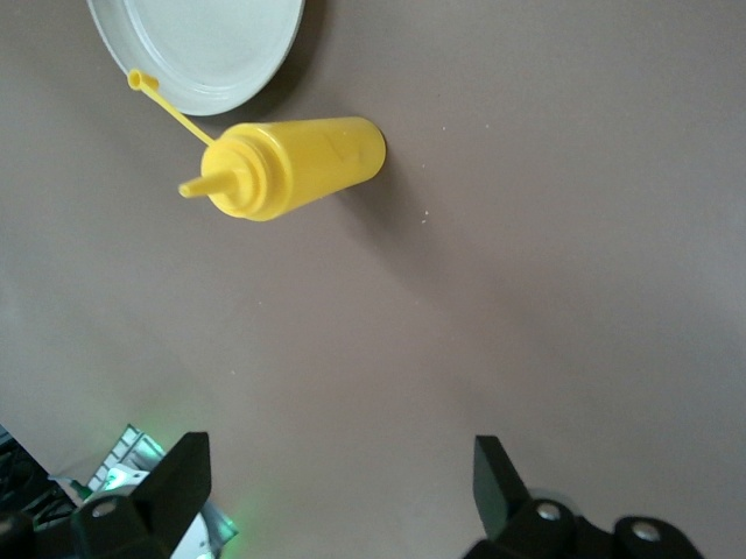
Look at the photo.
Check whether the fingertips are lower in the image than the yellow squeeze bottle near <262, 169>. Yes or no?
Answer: Yes.
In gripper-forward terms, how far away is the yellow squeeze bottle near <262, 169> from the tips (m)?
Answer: 0.057 m.
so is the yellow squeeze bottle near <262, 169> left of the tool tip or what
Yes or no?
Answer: Yes.
